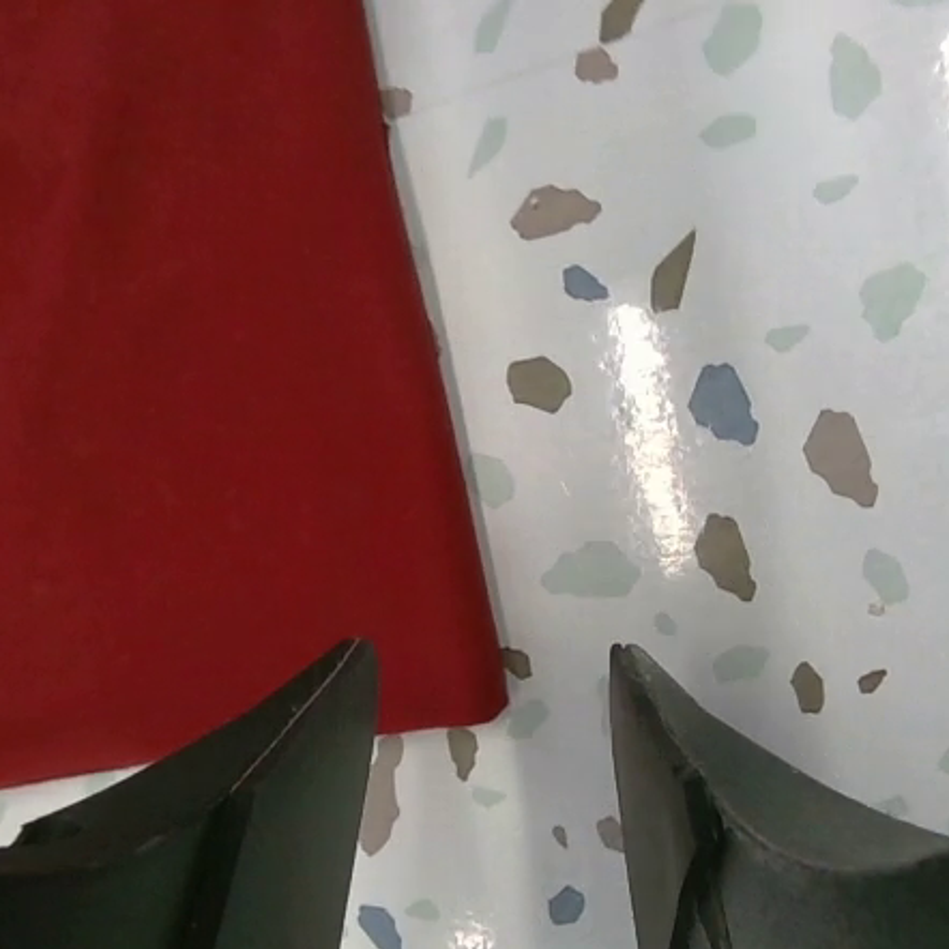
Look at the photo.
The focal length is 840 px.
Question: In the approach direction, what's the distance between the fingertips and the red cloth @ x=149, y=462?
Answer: 0.073 meters

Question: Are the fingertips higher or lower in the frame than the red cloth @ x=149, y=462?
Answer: lower

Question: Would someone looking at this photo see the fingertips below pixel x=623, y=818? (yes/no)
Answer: no

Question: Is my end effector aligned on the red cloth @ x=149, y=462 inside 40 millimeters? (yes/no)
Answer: no

